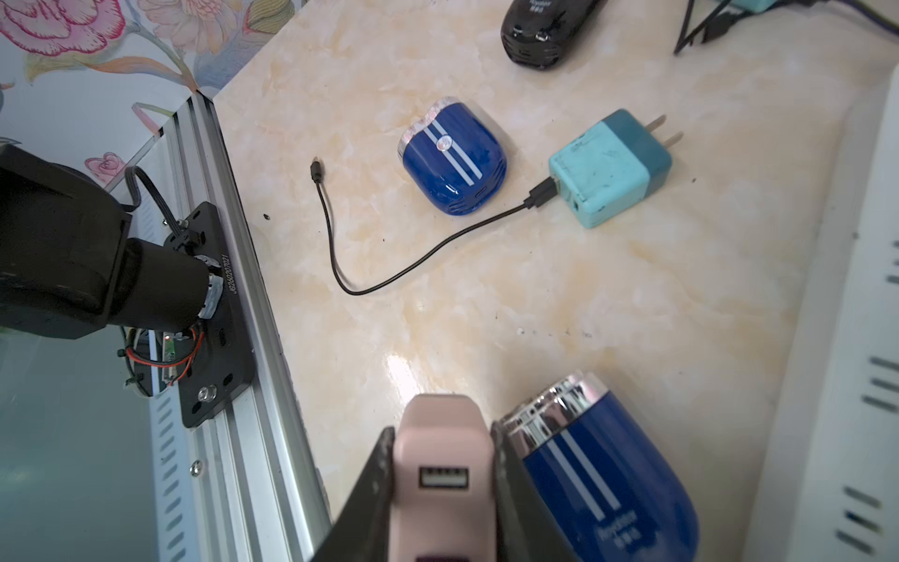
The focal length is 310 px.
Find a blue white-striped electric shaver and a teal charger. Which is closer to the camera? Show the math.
Blue white-striped electric shaver: pixel (451, 153), depth ≈ 19.0 cm
Teal charger: pixel (613, 166), depth ≈ 15.6 cm
Compare the depths: 15.6 < 19.0
Closer to the camera: teal charger
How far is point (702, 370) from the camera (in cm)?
14.0
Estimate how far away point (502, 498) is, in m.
0.074
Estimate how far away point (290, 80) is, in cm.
34.7
